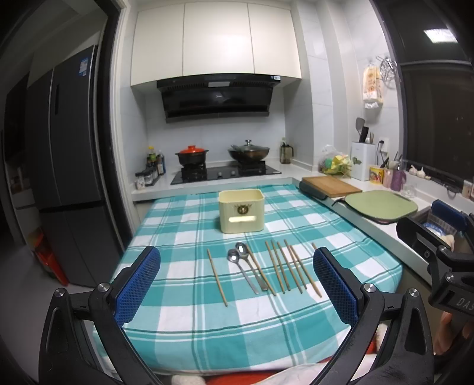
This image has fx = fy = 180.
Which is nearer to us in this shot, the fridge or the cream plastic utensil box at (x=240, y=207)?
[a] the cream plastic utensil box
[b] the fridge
a
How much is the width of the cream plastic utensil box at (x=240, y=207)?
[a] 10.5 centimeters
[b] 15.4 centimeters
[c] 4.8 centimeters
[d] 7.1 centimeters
b
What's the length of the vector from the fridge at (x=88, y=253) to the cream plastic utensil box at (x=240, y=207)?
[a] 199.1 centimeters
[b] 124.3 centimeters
b
